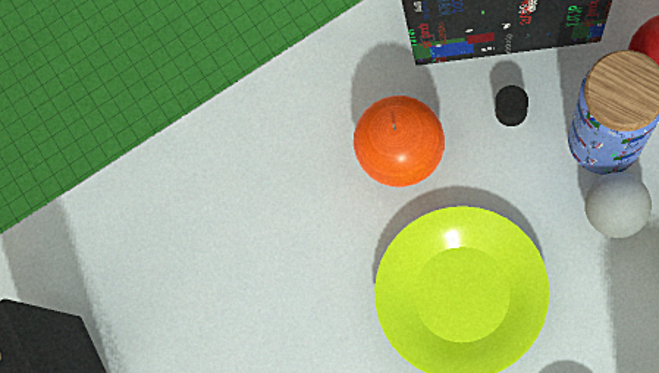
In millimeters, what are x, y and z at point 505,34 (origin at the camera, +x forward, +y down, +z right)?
(836, -133, 154)

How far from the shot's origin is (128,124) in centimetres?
170.9

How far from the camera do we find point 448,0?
0.761 m

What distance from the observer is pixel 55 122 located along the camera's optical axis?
173.1 cm

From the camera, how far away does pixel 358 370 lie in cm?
83.7

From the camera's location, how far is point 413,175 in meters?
0.816

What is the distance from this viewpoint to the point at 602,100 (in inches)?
27.95

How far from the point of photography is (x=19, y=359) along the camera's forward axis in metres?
0.740

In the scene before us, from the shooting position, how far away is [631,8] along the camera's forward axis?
87.2 centimetres

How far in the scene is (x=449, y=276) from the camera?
0.838 metres
